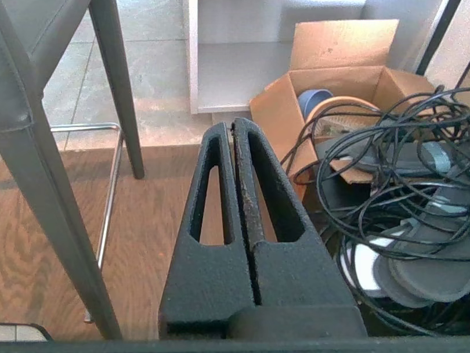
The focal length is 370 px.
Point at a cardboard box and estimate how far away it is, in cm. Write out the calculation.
Pixel: (340, 47)
Endpoints: (250, 109), (389, 46)
Apparent size = √((389 − 250)² + (109 − 46)²) = 153 px
True size ≈ 36.2 cm
Depth = focal length × true size / apparent size = 370 × 36.2 / 153 = 87.5 cm
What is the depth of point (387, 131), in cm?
61.9
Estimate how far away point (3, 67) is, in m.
0.267
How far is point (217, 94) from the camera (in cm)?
105.8
